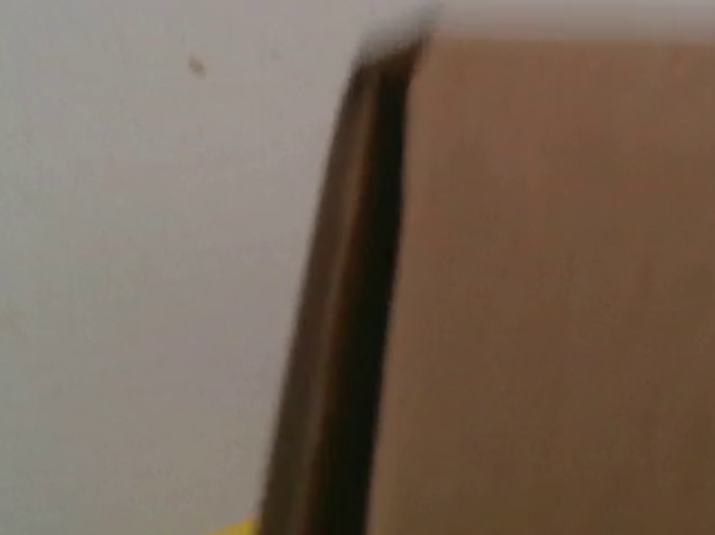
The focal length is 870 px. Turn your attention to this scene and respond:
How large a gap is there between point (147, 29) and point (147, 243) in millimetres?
27

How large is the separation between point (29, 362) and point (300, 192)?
0.124 feet

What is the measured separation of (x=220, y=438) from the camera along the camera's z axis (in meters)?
0.114

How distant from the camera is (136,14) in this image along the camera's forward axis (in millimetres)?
113

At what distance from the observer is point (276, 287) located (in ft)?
0.380

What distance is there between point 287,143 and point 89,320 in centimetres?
3.3

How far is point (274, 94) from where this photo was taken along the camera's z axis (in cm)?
11.7

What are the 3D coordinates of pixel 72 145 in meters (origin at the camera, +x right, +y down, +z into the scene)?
(-0.034, -0.015, 0.111)

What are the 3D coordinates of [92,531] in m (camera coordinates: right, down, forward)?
(-0.031, 0.031, 0.111)

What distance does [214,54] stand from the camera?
11.5 cm

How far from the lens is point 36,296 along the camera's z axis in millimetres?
110

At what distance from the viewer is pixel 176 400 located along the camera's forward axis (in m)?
0.113

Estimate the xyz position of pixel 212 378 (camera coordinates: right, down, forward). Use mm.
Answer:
(-18, 14, 114)

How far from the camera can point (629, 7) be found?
0.421 ft

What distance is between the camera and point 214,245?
114 mm
